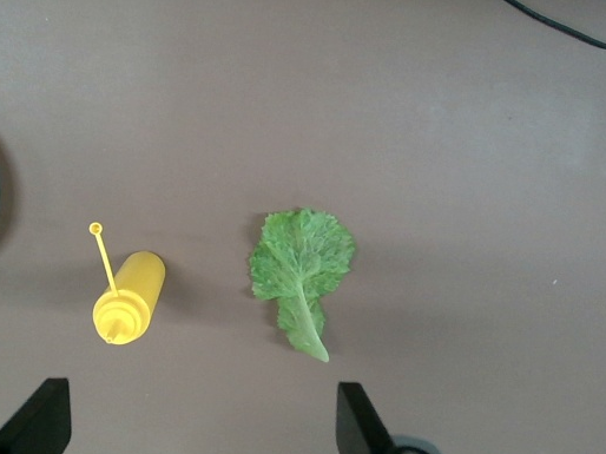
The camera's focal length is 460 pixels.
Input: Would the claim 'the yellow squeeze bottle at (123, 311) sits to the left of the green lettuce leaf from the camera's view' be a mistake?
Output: no
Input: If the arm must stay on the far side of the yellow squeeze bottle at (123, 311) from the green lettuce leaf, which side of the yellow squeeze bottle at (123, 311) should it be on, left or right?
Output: left
